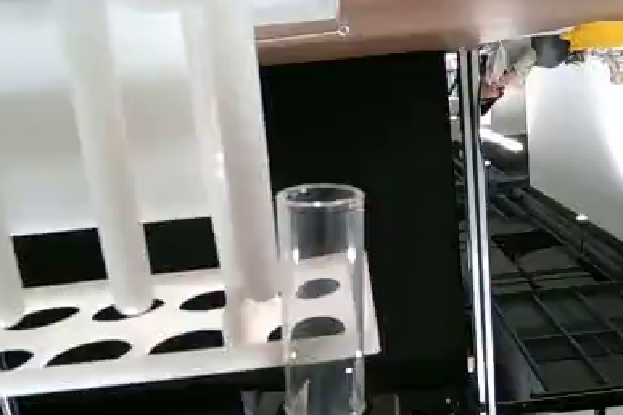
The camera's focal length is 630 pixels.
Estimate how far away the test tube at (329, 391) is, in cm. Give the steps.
Real size ~ 1.7 cm
Edge pixels: (285, 393), (362, 390)
Size in pixels = sqrt((362 - 285)**2 + (393 - 390)**2) = 77 px
Depth = focal length * real size / size in pixels = 630 * 1.7 / 77 = 13.9 cm
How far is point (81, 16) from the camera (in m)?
0.116
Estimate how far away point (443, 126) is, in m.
1.397
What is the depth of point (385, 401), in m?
0.144
